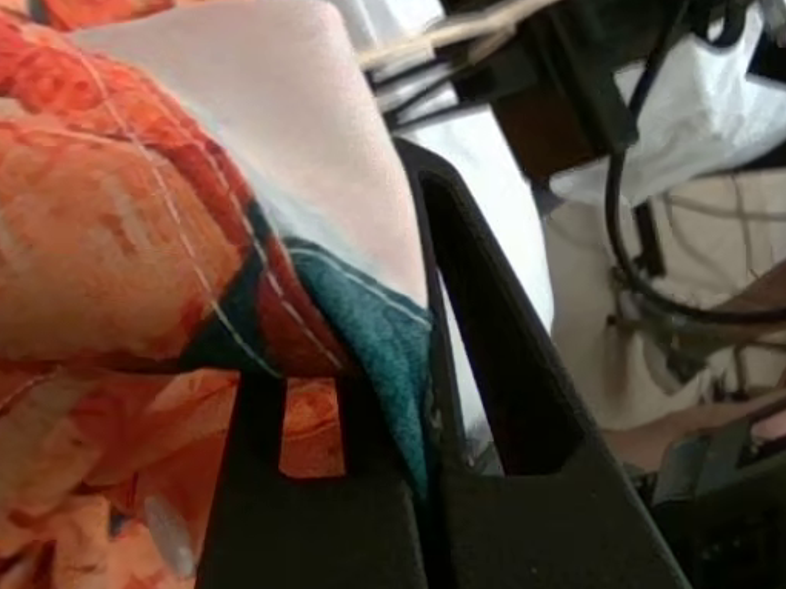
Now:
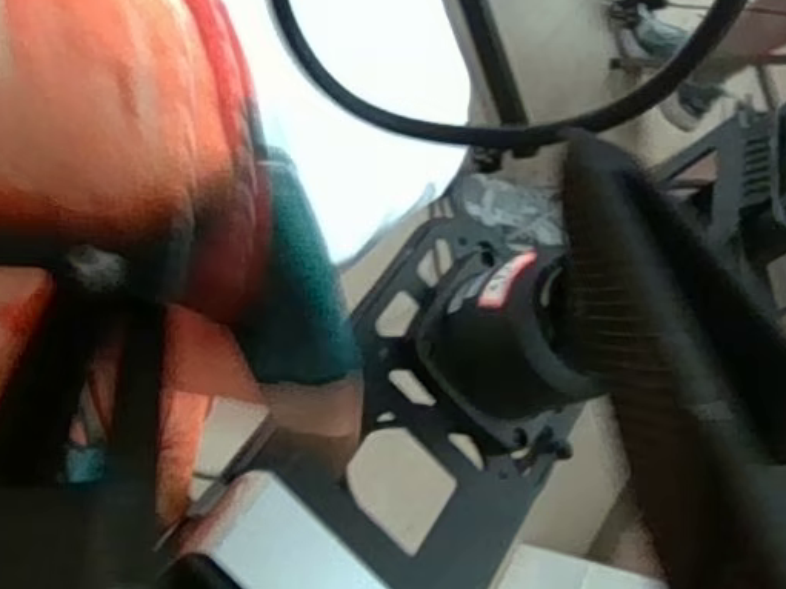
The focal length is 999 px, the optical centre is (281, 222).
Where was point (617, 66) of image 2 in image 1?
[612, 323]
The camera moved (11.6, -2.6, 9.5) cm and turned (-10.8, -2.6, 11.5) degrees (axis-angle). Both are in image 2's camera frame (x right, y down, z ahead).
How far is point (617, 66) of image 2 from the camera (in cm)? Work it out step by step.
In image 1: (612, 323)
Lens distortion: small
Without the rotation = (612, 323) rotated by (10.8, 2.6, -11.5) degrees = (660, 61)
Parallax in x = 660 - 617 = 43 px
Pixels from centre = 660 - 281 = 379 px
Depth = (focal length · move right - pixels from centre · move ahead) / parallax = (999 · 11.6 - 379 · 9.5) / 43 = (11588.4 - 3600.5) / 43 = 7987.9 / 43 = 185.8 cm
